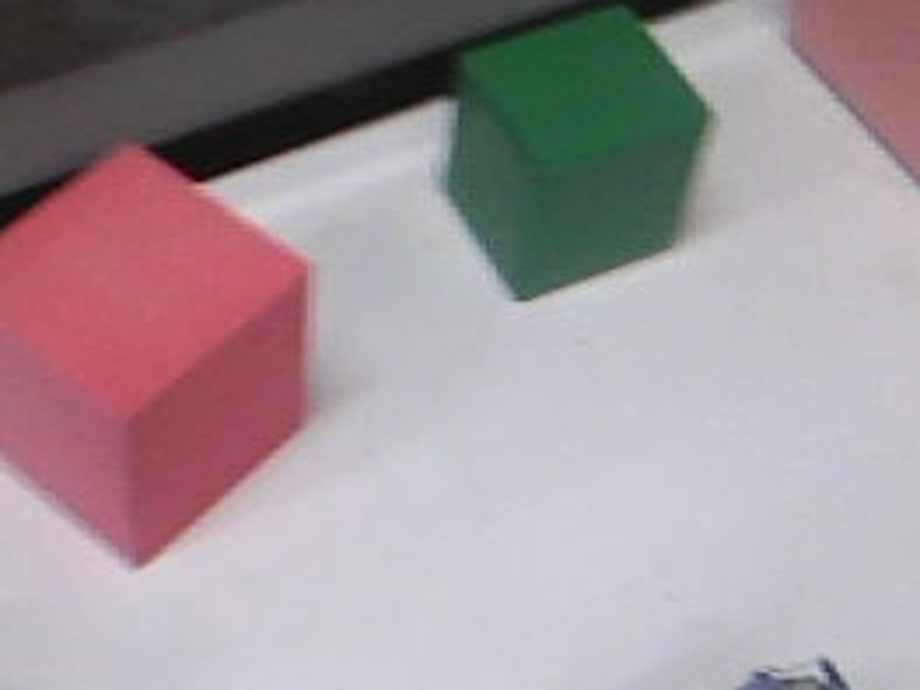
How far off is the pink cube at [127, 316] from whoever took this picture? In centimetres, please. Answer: 37 centimetres.
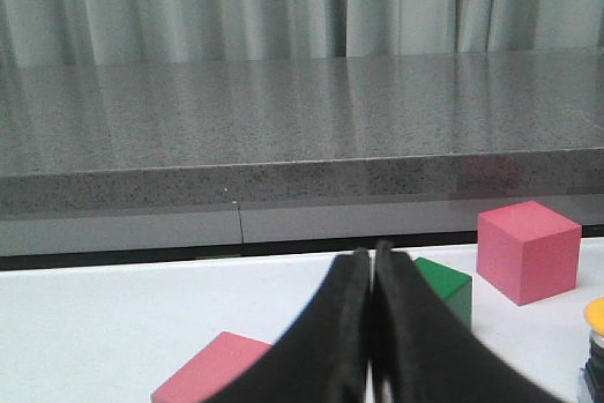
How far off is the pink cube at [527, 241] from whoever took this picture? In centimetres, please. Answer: 44 centimetres.
